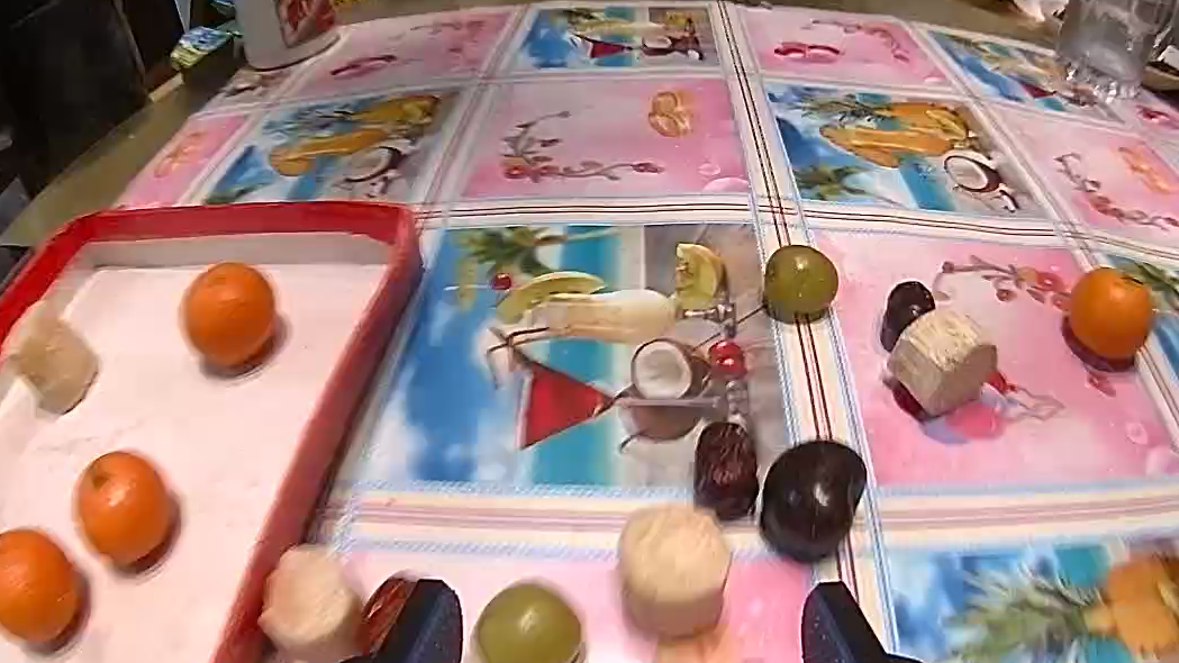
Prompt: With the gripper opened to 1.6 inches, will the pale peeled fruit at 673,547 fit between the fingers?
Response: yes

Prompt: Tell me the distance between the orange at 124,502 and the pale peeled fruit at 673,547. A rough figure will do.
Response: 6 inches

